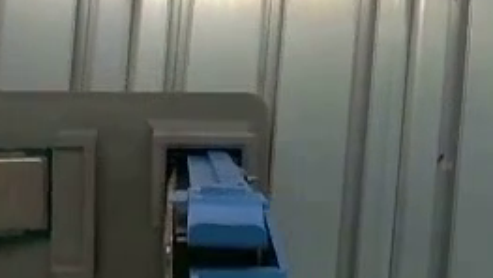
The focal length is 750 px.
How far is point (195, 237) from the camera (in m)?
0.156
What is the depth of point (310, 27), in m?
0.319
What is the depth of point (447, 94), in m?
0.321
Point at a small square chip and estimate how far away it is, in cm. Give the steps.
Location: (8, 196)
Opposite edges: (6, 154), (6, 235)
Size in the image = 235 - 154 = 81 px
Actual size ≈ 3.3 cm
Depth = focal length · actual size / size in the image = 750 · 3.3 / 81 = 30.6 cm
